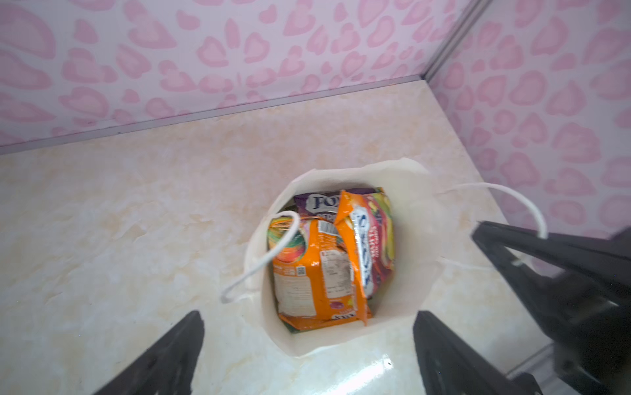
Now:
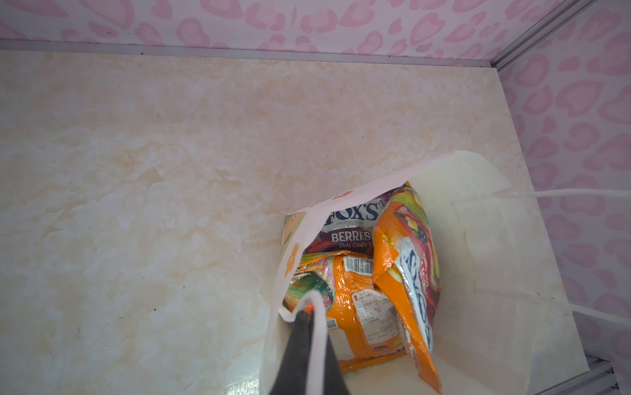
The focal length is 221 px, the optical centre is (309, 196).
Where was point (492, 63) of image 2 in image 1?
[421, 76]
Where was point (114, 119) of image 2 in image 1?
[99, 191]
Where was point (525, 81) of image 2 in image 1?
[451, 85]
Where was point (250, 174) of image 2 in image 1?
[220, 213]
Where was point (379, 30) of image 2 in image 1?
[313, 73]
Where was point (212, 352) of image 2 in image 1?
[203, 379]
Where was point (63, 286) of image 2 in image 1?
[64, 343]
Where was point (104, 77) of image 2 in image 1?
[88, 158]
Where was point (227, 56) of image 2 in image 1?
[190, 120]
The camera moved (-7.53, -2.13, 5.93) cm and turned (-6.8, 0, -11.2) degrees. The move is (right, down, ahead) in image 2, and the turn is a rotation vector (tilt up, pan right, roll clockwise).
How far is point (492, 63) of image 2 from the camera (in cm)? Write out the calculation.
Match in image 1: (421, 76)
Lens distortion: small, but non-square pixels can throw off triangulation
Depth by eye ≈ 61.1 cm
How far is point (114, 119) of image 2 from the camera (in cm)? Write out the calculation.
Match in image 1: (99, 191)
Lens distortion: small
With the camera's turn undone = (99, 191) rotated by (6.8, 0, 11.2) degrees = (102, 123)
Disparity in x = 102 - 114 = -12 px
Pixels from centre = 102 - 309 = -207 px
Depth = (focal length × move right - pixels from centre × move ahead) / disparity = (221 × (-7.53) - (-207) × 5.93) / (-12) = (-1664.13 - (-1227.51)) / (-12) = -436.62 / (-12) = 36.4 cm
